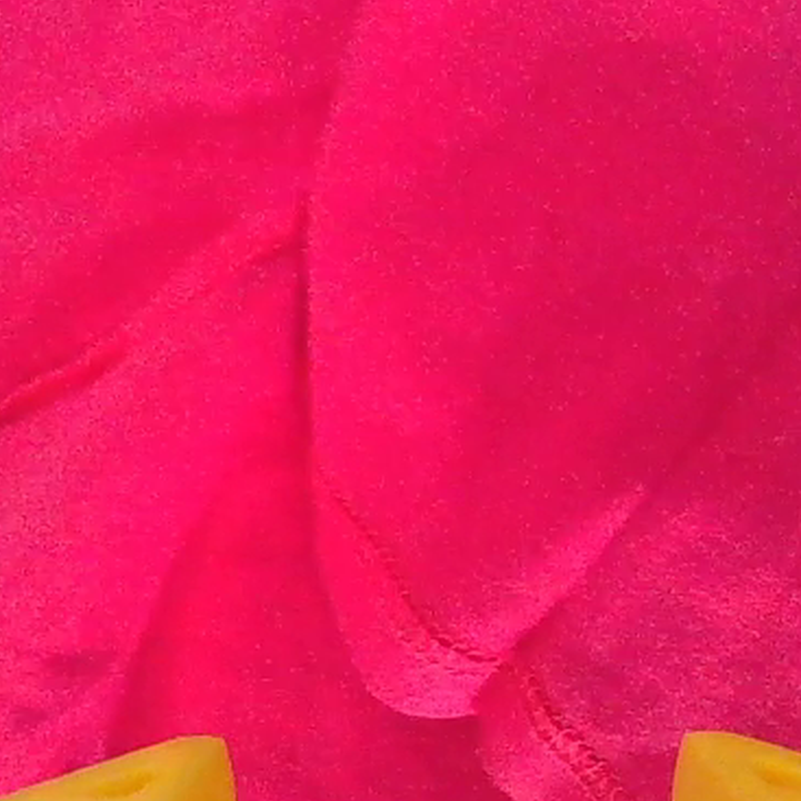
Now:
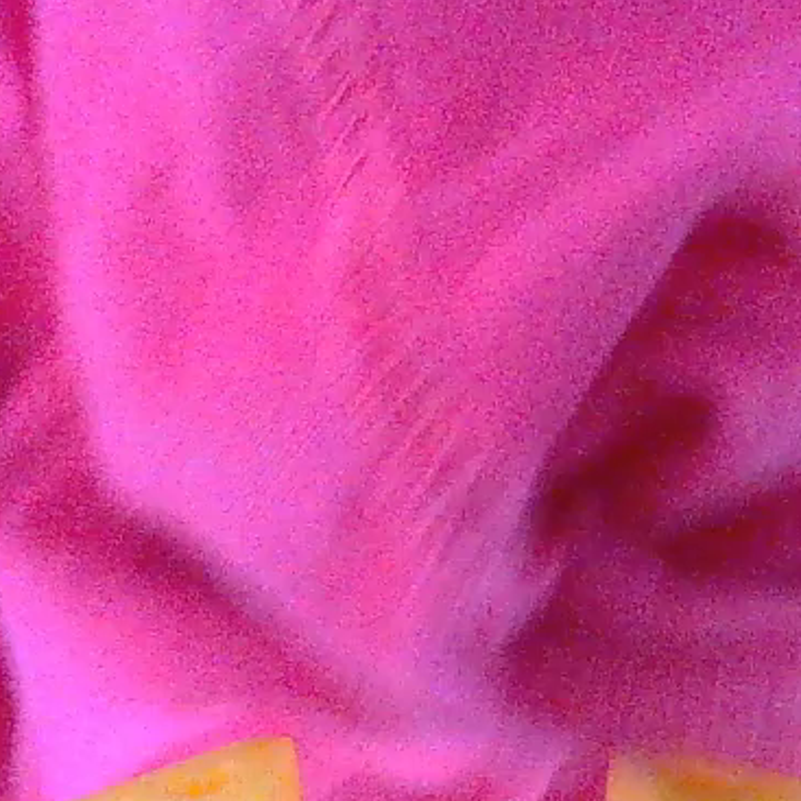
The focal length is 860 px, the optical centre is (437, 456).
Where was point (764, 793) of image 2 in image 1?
on the gripper
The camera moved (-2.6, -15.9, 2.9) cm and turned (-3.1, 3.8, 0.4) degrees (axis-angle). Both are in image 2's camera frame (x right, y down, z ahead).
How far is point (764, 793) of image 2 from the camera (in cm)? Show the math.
In image 1: it moves with the camera, so can't triangulate
Depth ~ 7.4 cm
